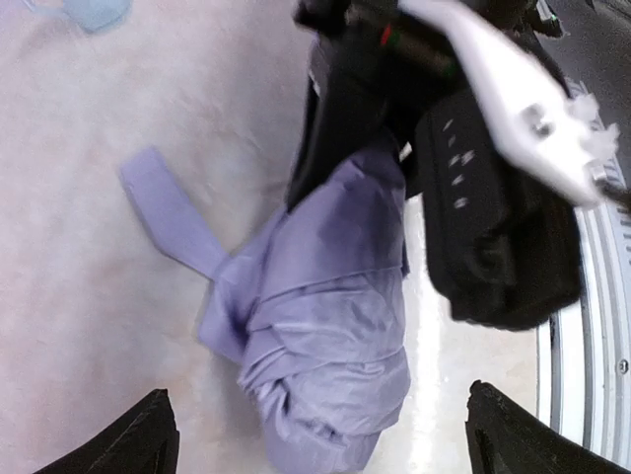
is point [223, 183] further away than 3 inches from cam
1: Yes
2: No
1
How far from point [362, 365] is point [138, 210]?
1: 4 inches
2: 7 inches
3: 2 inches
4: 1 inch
2
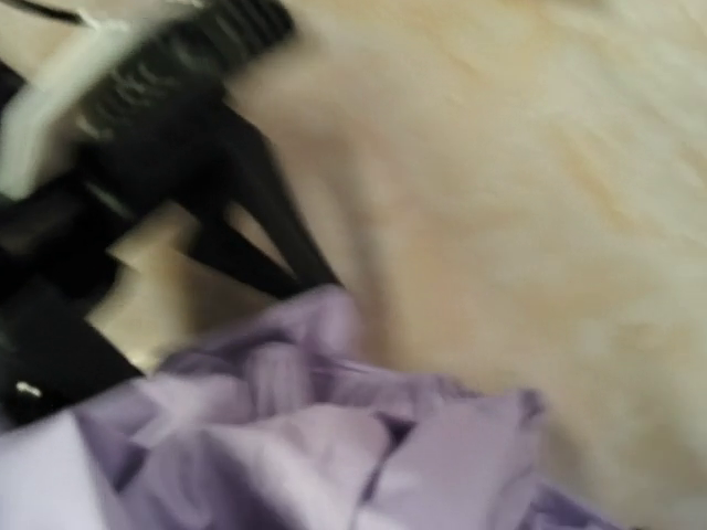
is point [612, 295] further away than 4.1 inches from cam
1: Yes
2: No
1
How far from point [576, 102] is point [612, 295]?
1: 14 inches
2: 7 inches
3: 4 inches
3
